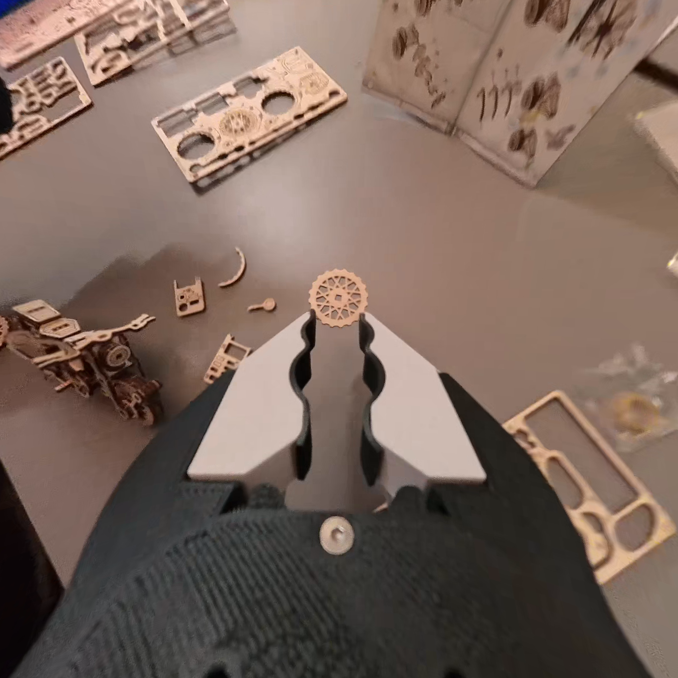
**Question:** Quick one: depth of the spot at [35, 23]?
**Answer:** Approximately 335 mm

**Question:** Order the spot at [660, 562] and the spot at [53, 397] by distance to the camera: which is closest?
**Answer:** The spot at [660, 562]

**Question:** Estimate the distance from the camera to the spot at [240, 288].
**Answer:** Approximately 224 mm

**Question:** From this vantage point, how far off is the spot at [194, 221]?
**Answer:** Approximately 245 mm

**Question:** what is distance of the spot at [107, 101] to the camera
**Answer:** Approximately 294 mm

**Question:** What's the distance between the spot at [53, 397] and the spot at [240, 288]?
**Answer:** Approximately 161 mm

